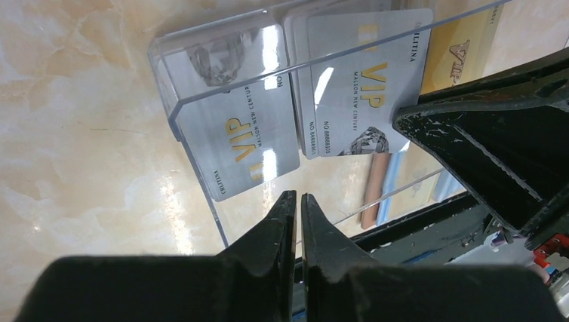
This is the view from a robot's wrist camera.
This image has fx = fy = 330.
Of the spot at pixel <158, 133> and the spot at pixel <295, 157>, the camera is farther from the spot at pixel <295, 157>.
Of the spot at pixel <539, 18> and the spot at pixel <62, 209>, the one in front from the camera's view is the spot at pixel <62, 209>.
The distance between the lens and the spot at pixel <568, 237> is 11.2 cm.
